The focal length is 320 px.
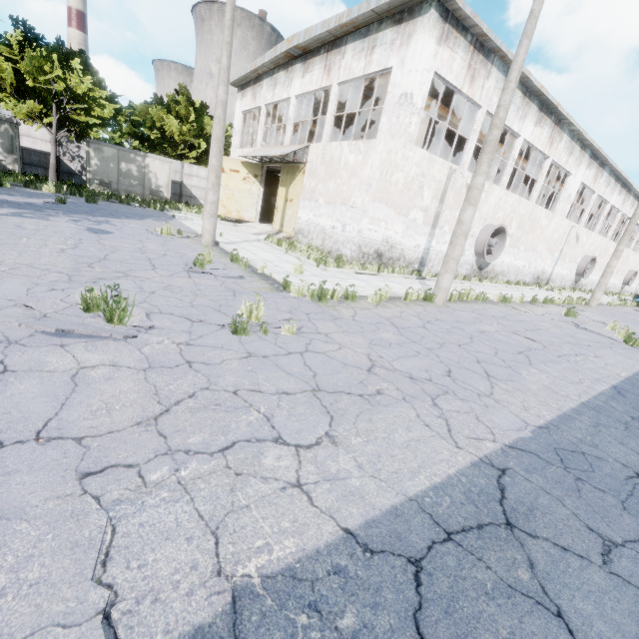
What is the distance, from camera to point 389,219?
13.9 m

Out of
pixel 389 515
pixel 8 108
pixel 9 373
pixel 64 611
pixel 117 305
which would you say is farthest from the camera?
pixel 8 108

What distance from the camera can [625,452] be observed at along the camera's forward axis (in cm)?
398

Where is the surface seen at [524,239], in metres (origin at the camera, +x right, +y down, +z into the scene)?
(13.79, -5.40, 21.47)

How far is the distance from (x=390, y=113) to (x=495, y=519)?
1434cm

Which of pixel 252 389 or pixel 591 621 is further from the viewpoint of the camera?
pixel 252 389

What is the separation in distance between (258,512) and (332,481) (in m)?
0.66

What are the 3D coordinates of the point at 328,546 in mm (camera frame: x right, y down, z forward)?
(61, 1466, 2062)

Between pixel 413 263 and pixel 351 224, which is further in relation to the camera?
pixel 413 263

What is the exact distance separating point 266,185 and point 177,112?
1029cm

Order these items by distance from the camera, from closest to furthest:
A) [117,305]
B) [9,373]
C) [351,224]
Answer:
[9,373]
[117,305]
[351,224]

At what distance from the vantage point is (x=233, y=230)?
19.0 meters

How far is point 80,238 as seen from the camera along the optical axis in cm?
880

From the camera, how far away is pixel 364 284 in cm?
1126

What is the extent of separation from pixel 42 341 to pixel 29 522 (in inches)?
97.1

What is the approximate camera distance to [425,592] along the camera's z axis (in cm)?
192

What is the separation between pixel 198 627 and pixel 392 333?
5.56 meters

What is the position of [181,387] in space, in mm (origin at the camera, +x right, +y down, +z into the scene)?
(-1442, 713, 3332)

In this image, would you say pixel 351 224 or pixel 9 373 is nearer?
pixel 9 373

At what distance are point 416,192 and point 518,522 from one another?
46.0ft

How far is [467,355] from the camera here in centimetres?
622

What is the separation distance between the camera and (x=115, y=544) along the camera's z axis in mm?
1815

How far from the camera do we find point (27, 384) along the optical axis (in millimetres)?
2895
